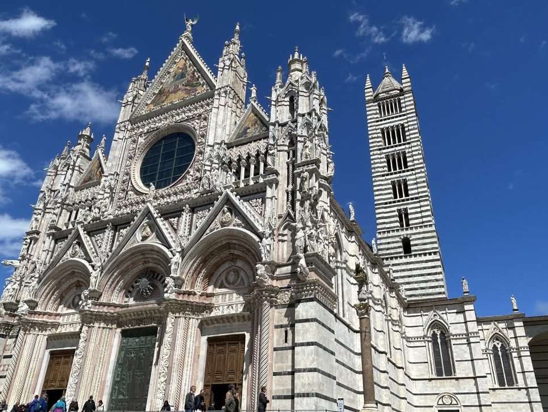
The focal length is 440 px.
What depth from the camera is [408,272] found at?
110 feet

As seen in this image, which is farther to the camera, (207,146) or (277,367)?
(207,146)

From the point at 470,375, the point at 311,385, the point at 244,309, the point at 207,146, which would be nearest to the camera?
the point at 311,385

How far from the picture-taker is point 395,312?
27.4m

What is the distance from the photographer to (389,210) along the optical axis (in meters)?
36.9

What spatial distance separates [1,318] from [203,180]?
1244cm

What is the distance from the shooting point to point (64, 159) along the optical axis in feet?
89.0

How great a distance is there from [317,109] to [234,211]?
6054 mm

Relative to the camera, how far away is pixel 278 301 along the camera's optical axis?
51.2ft

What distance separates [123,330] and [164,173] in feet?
26.9

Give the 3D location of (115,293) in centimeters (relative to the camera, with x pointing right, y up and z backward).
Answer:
(-733, -404, -2016)

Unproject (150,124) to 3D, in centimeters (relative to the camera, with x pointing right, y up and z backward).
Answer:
(-718, 476, -2548)

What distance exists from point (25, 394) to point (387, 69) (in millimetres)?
42025

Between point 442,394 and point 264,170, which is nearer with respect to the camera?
point 264,170

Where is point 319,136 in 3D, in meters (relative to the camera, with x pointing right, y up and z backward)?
(1.97, 3.03, -19.05)

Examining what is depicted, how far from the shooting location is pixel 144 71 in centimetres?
2857

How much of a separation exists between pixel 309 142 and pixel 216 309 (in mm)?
7879

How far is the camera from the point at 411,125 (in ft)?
131

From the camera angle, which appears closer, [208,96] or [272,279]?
[272,279]

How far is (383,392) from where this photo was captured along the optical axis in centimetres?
2076

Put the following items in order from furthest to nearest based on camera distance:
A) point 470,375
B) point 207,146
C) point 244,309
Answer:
point 470,375, point 207,146, point 244,309

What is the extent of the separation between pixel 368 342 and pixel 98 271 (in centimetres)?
1254

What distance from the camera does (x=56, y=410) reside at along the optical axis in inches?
545
